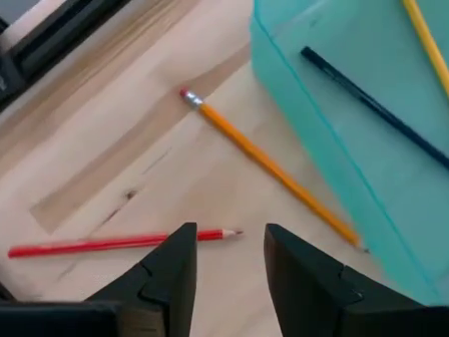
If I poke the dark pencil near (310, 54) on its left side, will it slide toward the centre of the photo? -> no
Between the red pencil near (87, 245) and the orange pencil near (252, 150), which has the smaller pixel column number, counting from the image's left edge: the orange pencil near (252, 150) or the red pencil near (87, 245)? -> the red pencil
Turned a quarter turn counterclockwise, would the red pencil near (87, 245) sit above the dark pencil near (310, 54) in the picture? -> no
